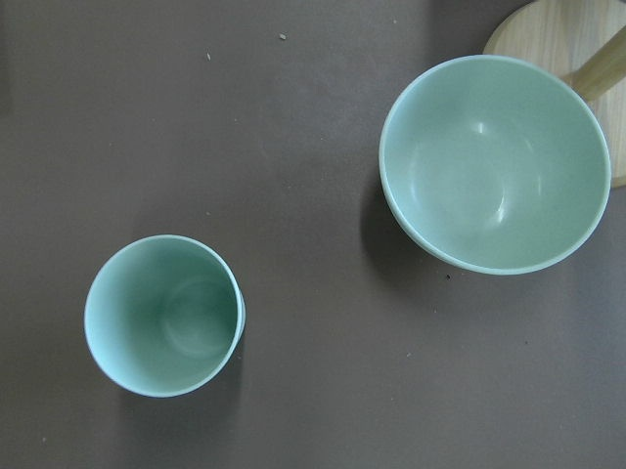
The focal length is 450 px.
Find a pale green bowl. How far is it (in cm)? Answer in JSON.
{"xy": [494, 161], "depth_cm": 31.4}
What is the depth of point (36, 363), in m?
0.29
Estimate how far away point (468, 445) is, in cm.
28.7
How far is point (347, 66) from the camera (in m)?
0.34
